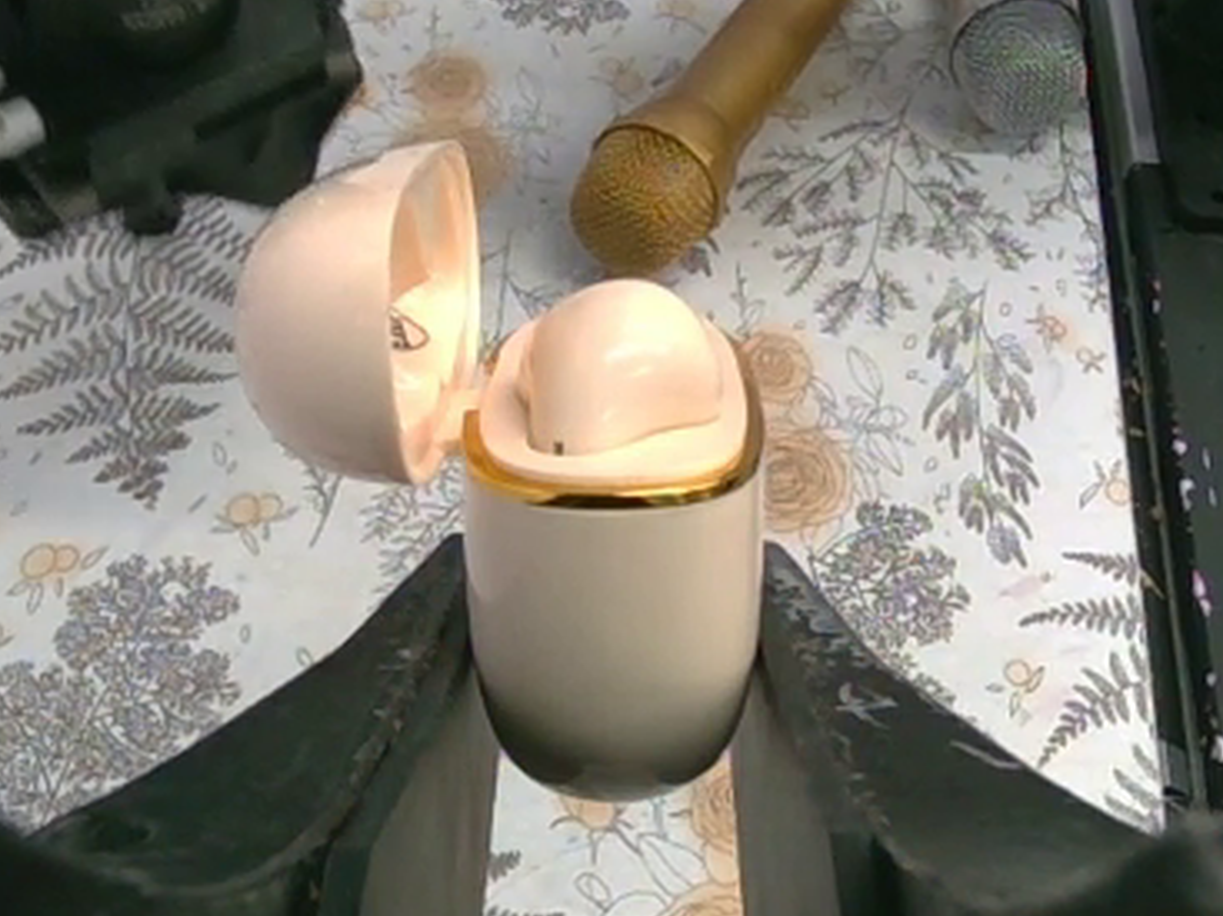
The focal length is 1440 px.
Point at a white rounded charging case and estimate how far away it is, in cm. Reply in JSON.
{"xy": [601, 428], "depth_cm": 10.0}
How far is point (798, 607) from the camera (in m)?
0.12
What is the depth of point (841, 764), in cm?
8.8
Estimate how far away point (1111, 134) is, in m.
0.54
